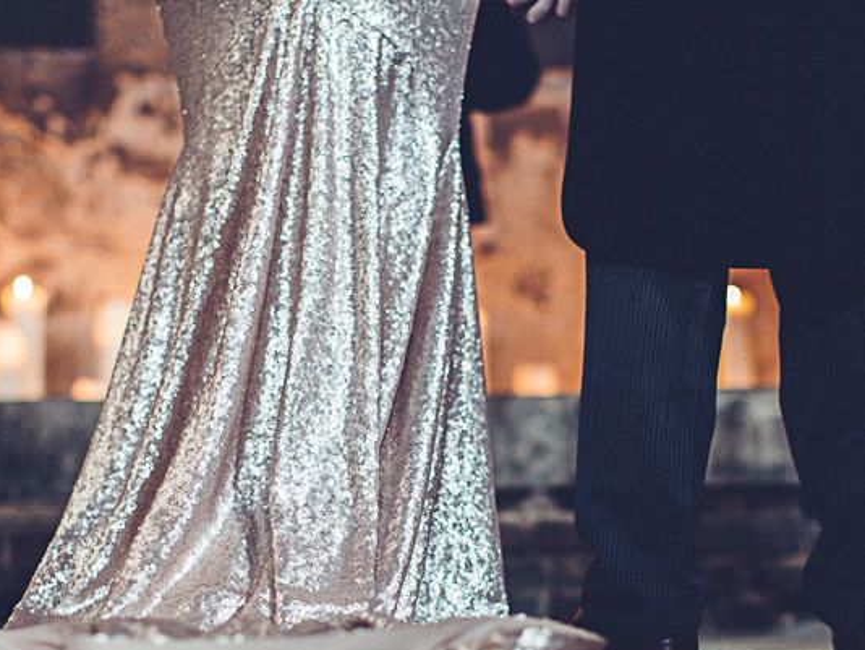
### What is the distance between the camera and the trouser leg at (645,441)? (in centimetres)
It's 268.6 centimetres away.

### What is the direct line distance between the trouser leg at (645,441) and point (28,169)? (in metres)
Around 2.119 metres, point to point.

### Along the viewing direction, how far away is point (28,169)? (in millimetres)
It's about 4502 millimetres away.

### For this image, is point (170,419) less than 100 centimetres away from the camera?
no

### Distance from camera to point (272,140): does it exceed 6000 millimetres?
no

